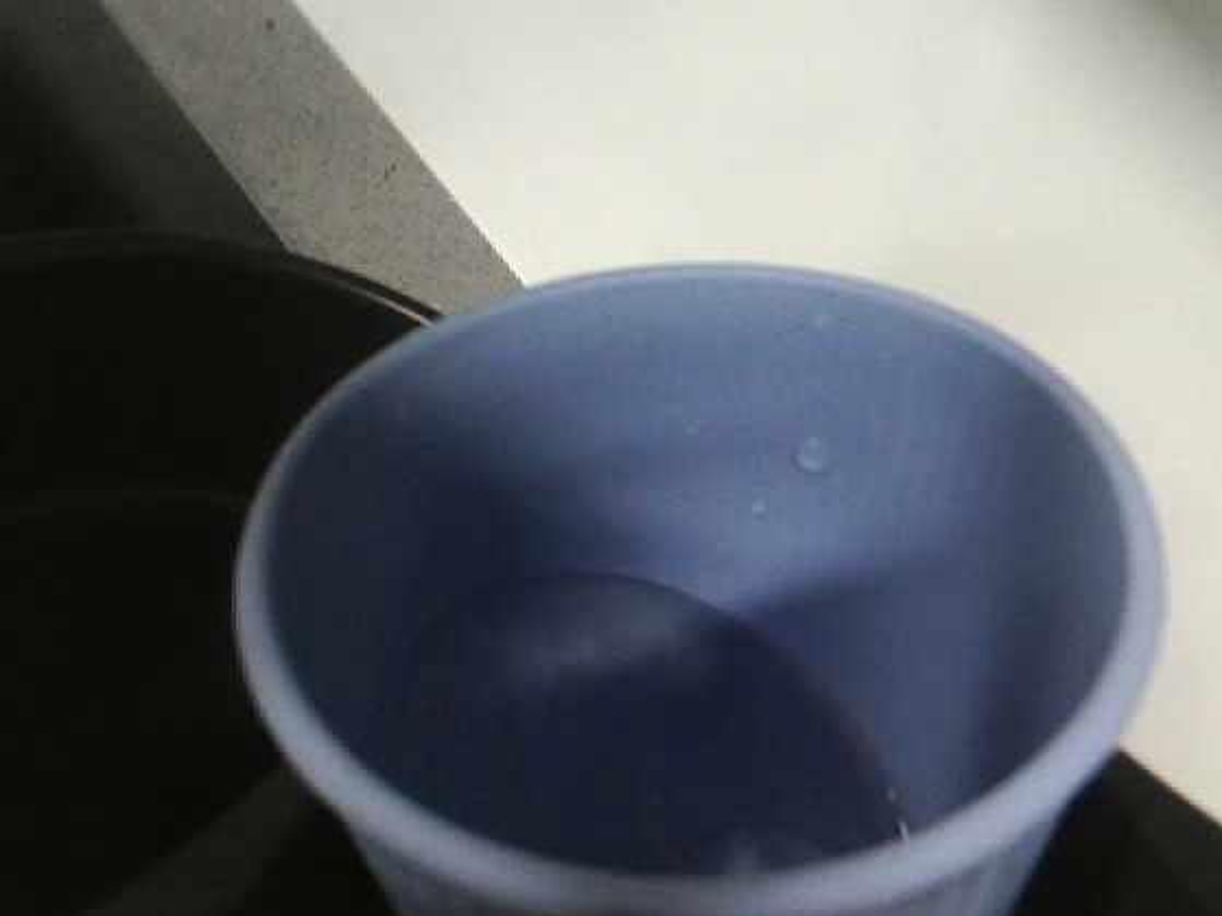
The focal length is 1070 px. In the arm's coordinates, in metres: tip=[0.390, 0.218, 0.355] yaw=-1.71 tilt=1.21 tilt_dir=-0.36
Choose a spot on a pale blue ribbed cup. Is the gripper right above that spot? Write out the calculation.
Pale blue ribbed cup: pixel (702, 637)
Spot straight below the gripper: (612, 891)
Error right in the image ≈ 0.004 m
Error up in the image ≈ 0.029 m
Image right, in the arm's axes = (cos(yaw), sin(yaw)) = (cos(-1.71), sin(-1.71)) = (-0.139, -0.990)
Image up, in the arm's axes = (-sin(yaw), cos(yaw)) = (0.990, -0.139)
Move = error right × image right + error up × image up = 0.004 × (-0.139, -0.990) + 0.029 × (0.990, -0.139) = (0.028, -0.008) m
New position = tip + move = (0.390, 0.218) + (0.028, -0.008) = (0.418, 0.210) m
Length of the move = √(0.028² + (-0.008)²) = 0.029 m
Lined up (within 0.02 m)? 0.029 ≥ 0.02, so no
